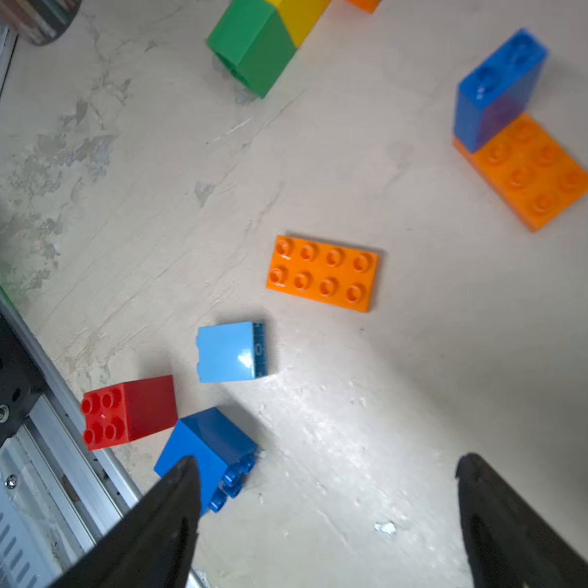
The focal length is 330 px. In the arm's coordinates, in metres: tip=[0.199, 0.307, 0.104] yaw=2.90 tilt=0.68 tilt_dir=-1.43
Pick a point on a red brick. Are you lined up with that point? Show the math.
Red brick: pixel (129, 412)
Where the gripper would land, going straight down: (380, 418)
Error right in the picture ~ -0.138 m
Error up in the picture ~ 0.001 m
Picture right, in the arm's axes = (cos(yaw), sin(yaw)) = (cos(2.90), sin(2.90)) = (-0.971, 0.239)
Picture up, in the arm's axes = (-sin(yaw), cos(yaw)) = (-0.239, -0.971)
Move = error right * picture right + error up * picture up = -0.138 * (-0.971, 0.239) + 0.001 * (-0.239, -0.971) = (0.134, -0.034) m
Target = tip + move = (0.199, 0.307) + (0.134, -0.034) = (0.333, 0.273) m
Distance to move = sqrt(0.134**2 + (-0.034)**2) = 0.138 m
Lined up (within 0.02 m)? 0.138 >= 0.02, so no
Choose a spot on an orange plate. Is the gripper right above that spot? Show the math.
Orange plate: pixel (521, 152)
Where the gripper would land, going straight down: (380, 418)
Error right in the picture ~ 0.076 m
Error up in the picture ~ 0.126 m
Picture right, in the arm's axes = (cos(yaw), sin(yaw)) = (cos(2.90), sin(2.90)) = (-0.971, 0.239)
Picture up, in the arm's axes = (-sin(yaw), cos(yaw)) = (-0.239, -0.971)
Move = error right * picture right + error up * picture up = 0.076 * (-0.971, 0.239) + 0.126 * (-0.239, -0.971) = (-0.104, -0.104) m
Target = tip + move = (0.199, 0.307) + (-0.104, -0.104) = (0.095, 0.203) m
Distance to move = sqrt((-0.104)**2 + (-0.104)**2) = 0.147 m
Lined up (within 0.02 m)? 0.147 >= 0.02, so no
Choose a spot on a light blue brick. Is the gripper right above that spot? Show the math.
Light blue brick: pixel (228, 351)
Where the gripper would land, going straight down: (380, 418)
Error right in the picture ~ -0.086 m
Error up in the picture ~ 0.033 m
Picture right, in the arm's axes = (cos(yaw), sin(yaw)) = (cos(2.90), sin(2.90)) = (-0.971, 0.239)
Picture up, in the arm's axes = (-sin(yaw), cos(yaw)) = (-0.239, -0.971)
Move = error right * picture right + error up * picture up = -0.086 * (-0.971, 0.239) + 0.033 * (-0.239, -0.971) = (0.076, -0.053) m
Target = tip + move = (0.199, 0.307) + (0.076, -0.053) = (0.275, 0.254) m
Distance to move = sqrt(0.076**2 + (-0.053)**2) = 0.093 m
Lined up (within 0.02 m)? 0.093 >= 0.02, so no
